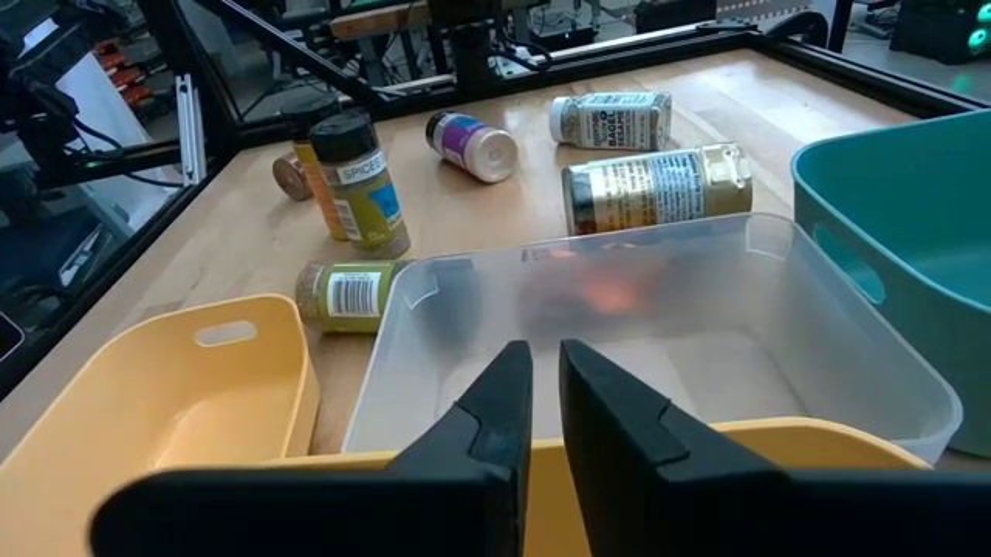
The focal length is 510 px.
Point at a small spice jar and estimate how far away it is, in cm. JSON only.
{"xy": [600, 121], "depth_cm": 51.3}
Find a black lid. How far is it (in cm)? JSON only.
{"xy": [342, 136], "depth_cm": 35.8}
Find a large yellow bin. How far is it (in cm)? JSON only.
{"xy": [191, 395], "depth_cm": 30.5}
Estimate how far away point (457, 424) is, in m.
0.07
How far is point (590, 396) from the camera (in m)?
0.08
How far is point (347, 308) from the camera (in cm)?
31.7
